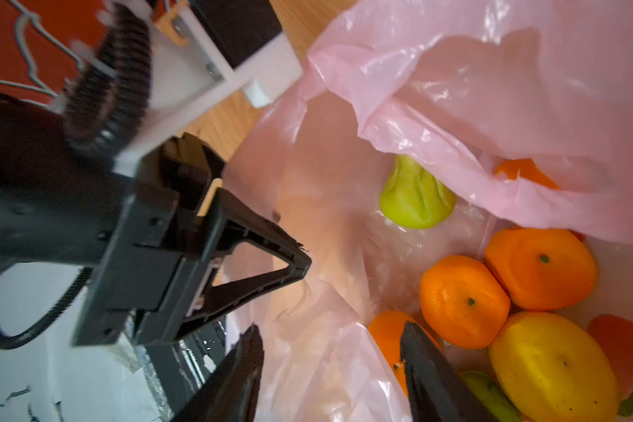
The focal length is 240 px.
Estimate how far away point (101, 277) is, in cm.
10.1
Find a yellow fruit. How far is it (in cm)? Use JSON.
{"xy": [551, 367], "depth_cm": 16.1}
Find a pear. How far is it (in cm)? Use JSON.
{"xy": [416, 201], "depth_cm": 22.1}
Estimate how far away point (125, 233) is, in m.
0.100
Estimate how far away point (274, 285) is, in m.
0.162
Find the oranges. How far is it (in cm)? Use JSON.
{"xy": [464, 298], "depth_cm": 19.7}
